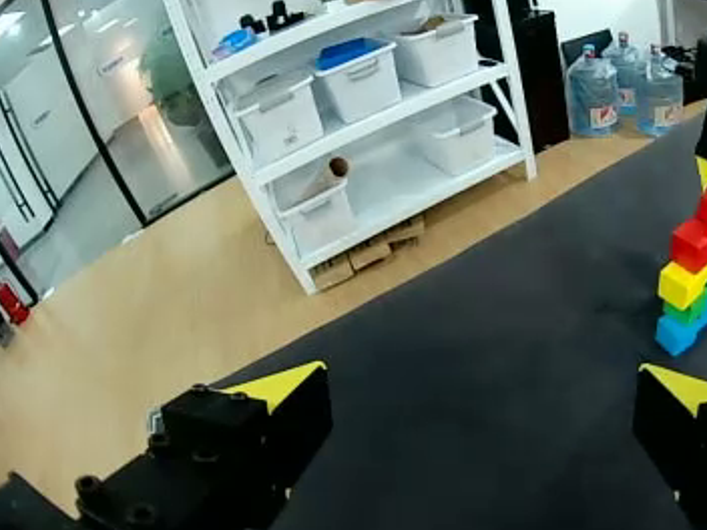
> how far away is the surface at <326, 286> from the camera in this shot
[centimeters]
174.9 centimeters.
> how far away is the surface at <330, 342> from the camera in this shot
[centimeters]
49.5 centimeters.
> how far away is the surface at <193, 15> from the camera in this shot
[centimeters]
143.0 centimeters.
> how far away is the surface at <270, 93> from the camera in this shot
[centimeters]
136.4 centimeters.
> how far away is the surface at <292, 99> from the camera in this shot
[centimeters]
134.9 centimeters.
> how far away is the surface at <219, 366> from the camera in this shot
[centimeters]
164.4 centimeters.
